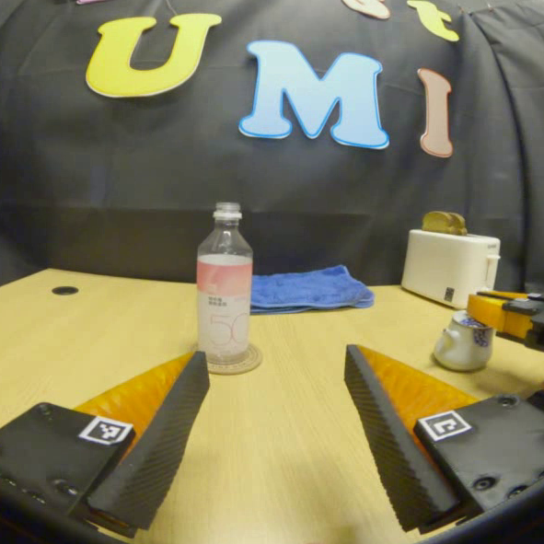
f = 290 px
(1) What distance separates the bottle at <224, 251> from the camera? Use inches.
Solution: Around 12.4 inches.
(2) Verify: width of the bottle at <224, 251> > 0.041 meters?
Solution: Yes.
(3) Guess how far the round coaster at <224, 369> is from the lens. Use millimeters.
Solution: Around 304 millimeters.
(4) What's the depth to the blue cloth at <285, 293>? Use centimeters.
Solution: Around 56.9 centimeters.
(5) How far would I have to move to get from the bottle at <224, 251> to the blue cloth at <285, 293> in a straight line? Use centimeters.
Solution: Around 29.2 centimeters.
